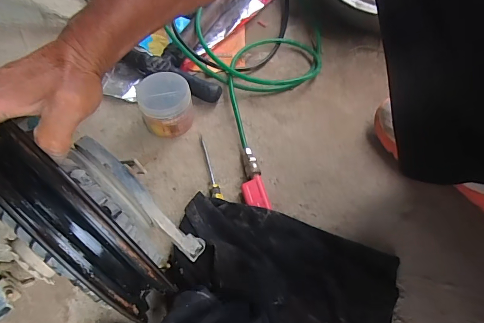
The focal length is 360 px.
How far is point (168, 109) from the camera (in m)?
0.556
